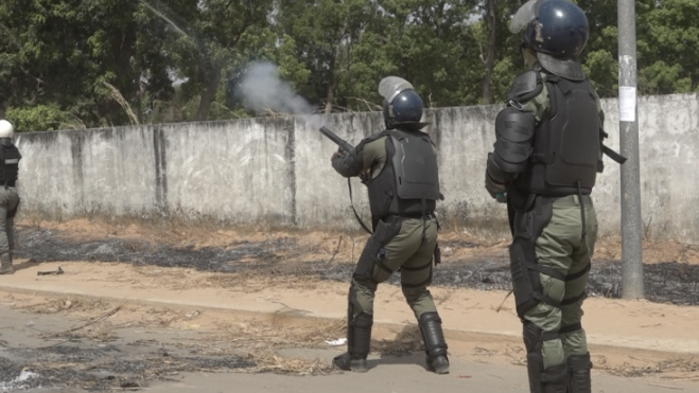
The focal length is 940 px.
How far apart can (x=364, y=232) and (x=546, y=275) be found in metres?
9.34

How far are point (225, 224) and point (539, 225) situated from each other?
1137cm

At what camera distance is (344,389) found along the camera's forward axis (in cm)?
605

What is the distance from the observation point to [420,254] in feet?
21.6

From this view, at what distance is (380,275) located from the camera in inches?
258

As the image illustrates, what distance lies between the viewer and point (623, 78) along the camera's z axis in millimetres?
8753

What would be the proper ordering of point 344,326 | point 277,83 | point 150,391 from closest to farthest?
point 150,391
point 344,326
point 277,83

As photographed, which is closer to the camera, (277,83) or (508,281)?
(508,281)

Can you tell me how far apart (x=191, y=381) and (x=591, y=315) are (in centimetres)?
382

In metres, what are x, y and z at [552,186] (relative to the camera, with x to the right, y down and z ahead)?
(1.00, -0.05, 4.68)

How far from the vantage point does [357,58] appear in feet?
112

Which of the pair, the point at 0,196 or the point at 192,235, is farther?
the point at 192,235

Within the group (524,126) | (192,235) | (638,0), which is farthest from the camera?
(638,0)

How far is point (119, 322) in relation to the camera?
9101 mm

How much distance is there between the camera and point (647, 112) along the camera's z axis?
38.2 ft

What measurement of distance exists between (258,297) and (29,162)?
33.7 feet

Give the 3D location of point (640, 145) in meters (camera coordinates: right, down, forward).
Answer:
(3.60, -0.63, 11.76)

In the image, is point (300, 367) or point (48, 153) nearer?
point (300, 367)

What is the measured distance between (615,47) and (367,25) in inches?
418

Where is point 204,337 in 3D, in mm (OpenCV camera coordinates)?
(-1263, 1226, 8177)

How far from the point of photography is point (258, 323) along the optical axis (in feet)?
29.1

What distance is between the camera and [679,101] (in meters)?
11.4

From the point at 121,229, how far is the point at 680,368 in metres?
12.2
